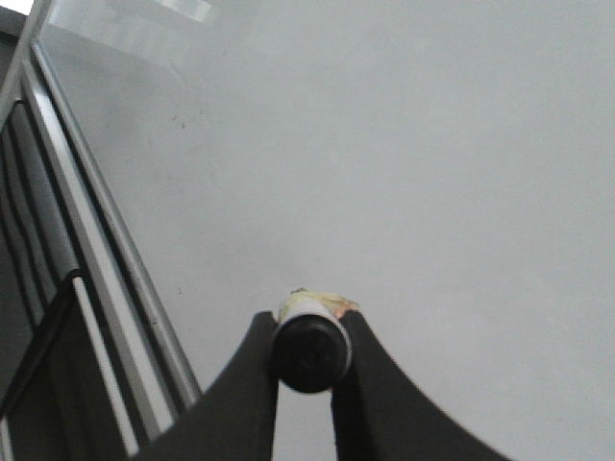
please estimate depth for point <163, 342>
38.5 centimetres.
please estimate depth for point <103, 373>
45.7 centimetres.
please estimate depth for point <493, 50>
23.1 centimetres.
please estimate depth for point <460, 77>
24.1 centimetres.
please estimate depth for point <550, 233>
20.4 centimetres.
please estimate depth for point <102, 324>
48.3 centimetres.
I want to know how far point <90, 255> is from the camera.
49.6 centimetres.
